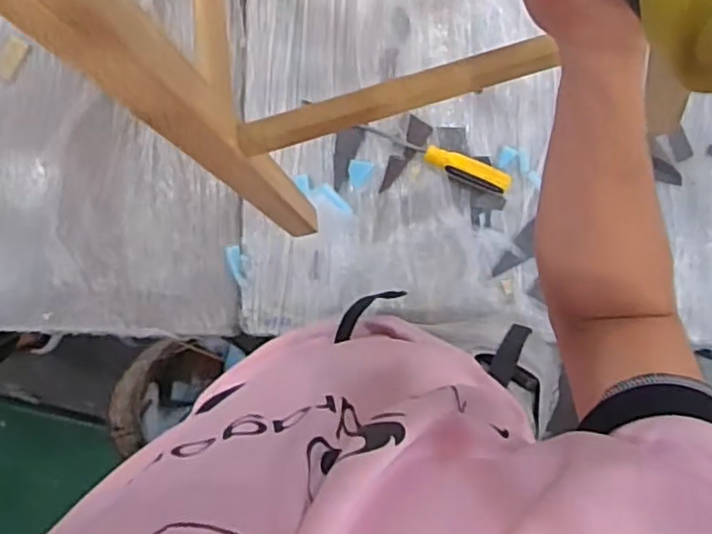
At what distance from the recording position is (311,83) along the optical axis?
845mm

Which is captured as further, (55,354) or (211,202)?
(55,354)

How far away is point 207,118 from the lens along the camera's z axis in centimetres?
47.2

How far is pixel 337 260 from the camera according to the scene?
863 millimetres

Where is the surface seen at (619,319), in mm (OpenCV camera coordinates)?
(163, 32, 389)

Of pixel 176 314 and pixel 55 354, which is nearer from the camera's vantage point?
pixel 176 314

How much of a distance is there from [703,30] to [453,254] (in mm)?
699

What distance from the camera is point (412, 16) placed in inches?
31.36

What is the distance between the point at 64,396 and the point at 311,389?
136.7 cm

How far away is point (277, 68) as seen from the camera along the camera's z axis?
85.1 centimetres

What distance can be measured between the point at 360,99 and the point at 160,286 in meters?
0.49

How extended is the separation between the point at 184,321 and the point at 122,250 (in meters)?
0.12

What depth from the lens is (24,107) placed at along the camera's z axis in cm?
92.4

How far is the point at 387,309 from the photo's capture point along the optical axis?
2.828ft

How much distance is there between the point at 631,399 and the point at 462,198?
0.50m

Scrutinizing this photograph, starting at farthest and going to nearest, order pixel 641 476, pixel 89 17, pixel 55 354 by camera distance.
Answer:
1. pixel 55 354
2. pixel 89 17
3. pixel 641 476

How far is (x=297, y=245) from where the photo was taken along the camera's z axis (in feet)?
2.84

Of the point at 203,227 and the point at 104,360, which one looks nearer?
the point at 203,227

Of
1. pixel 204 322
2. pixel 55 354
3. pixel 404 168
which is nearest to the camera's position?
pixel 404 168

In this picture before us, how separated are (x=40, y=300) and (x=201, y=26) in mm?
542

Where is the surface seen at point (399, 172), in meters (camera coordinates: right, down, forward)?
(0.059, -0.123, 0.828)

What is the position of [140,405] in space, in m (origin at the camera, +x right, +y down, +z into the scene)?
(-0.372, 0.237, 1.284)

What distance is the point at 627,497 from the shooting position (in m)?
0.28
